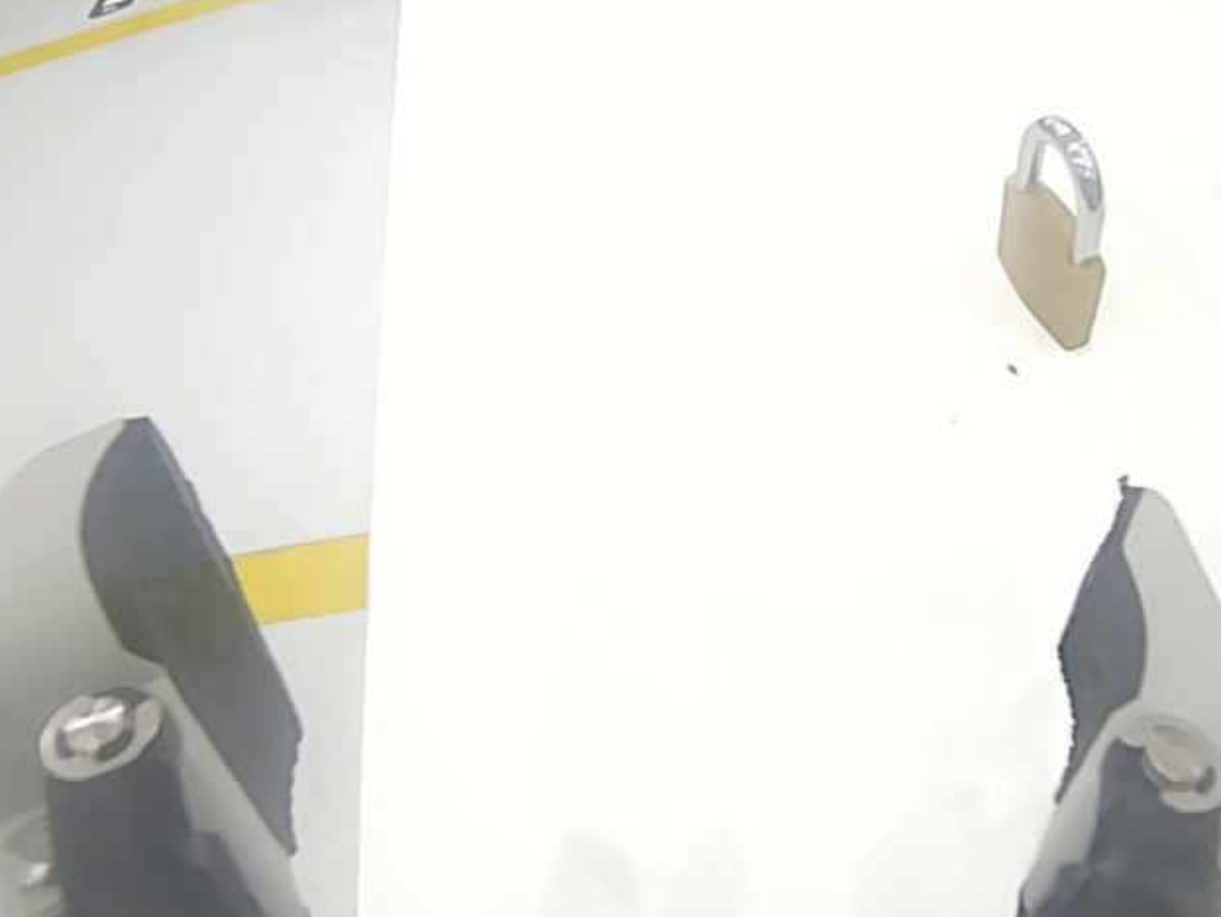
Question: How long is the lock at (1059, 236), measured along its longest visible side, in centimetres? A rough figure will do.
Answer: Around 6cm.

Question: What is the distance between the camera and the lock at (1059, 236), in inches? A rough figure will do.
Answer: Around 10in.

